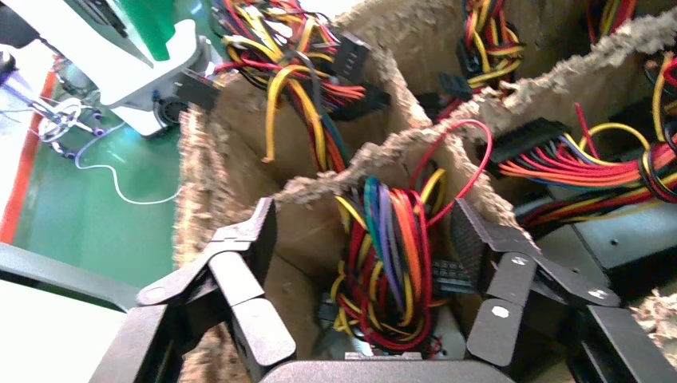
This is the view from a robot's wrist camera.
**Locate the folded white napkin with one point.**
No folded white napkin in view.

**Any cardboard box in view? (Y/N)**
Y.

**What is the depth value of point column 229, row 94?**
~8.3 inches.

